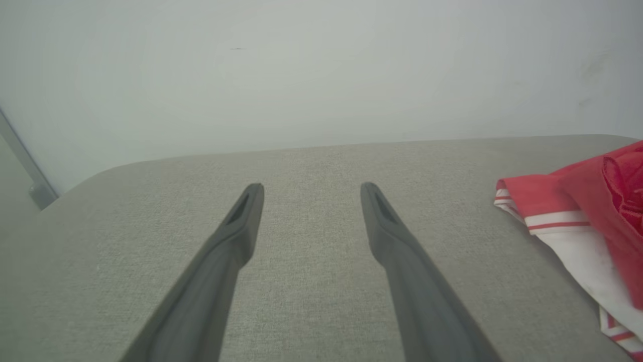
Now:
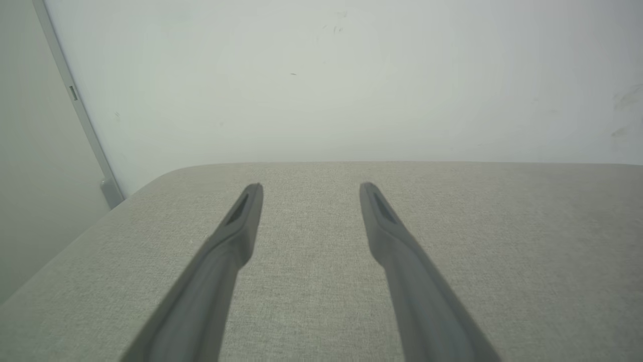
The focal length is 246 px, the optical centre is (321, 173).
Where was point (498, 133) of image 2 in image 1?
[466, 107]
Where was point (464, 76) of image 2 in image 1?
[430, 45]
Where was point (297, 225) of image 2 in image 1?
hidden
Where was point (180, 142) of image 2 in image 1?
[115, 136]
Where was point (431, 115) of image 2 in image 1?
[396, 90]
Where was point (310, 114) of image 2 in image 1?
[263, 95]
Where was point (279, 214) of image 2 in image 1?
[215, 222]
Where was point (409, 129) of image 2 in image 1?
[373, 107]
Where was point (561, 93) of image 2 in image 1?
[529, 62]
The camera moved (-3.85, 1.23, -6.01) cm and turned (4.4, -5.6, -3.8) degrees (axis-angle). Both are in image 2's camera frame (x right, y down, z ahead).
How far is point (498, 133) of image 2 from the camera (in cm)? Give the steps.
Match in image 1: (466, 107)
Lens distortion: small
Without the rotation = (466, 107) rotated by (-4.4, 5.6, 3.8) degrees = (501, 134)
Parallax in x = 501 − 498 = 3 px, too small to triangulate
Depth by eye ≈ 63.8 cm
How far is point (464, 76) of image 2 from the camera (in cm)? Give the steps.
Match in image 1: (430, 45)
Lens distortion: small
Without the rotation = (430, 45) rotated by (-4.4, 5.6, 3.8) degrees = (463, 71)
Parallax in y = 71 − 76 = -5 px, too small to triangulate
Depth by eye ≈ 58.1 cm
